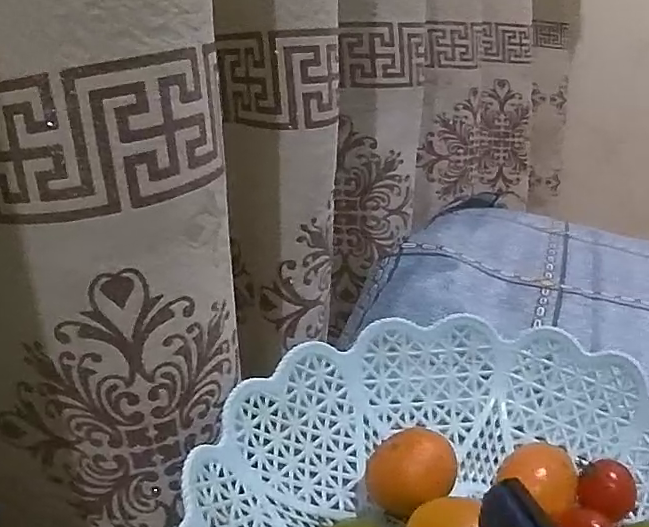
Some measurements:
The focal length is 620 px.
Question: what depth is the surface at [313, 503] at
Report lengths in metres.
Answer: About 0.248 metres from the camera.

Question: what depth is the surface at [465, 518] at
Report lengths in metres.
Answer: About 0.208 metres from the camera.

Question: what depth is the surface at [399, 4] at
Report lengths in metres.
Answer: About 0.432 metres from the camera.

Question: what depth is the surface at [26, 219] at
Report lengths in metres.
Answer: About 0.188 metres from the camera.

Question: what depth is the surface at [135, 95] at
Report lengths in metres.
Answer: About 0.183 metres from the camera.

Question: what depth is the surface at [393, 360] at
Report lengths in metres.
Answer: About 0.290 metres from the camera.

